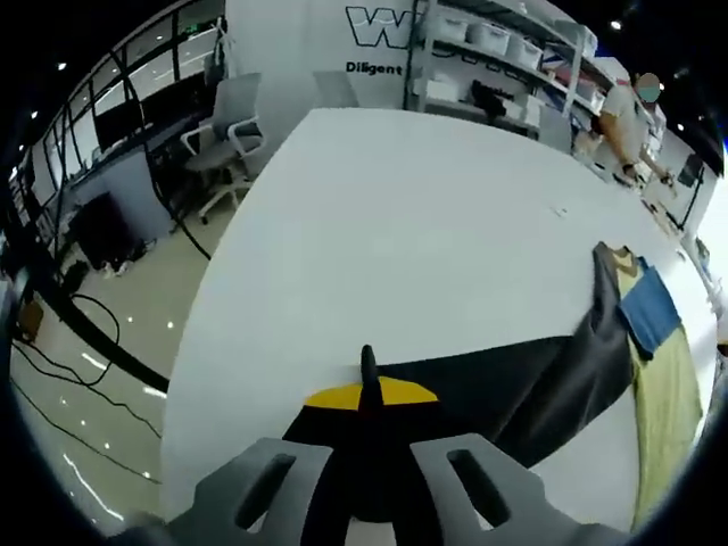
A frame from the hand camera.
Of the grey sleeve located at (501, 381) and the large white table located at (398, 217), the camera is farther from the large white table.
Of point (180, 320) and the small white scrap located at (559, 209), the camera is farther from point (180, 320).
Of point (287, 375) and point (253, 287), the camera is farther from point (253, 287).
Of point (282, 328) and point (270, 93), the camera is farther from point (270, 93).
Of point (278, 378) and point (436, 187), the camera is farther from point (436, 187).
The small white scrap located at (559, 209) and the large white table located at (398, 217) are 29.5cm apart.
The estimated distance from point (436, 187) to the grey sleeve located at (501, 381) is 24.5cm.
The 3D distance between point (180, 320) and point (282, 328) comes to 123.7cm.
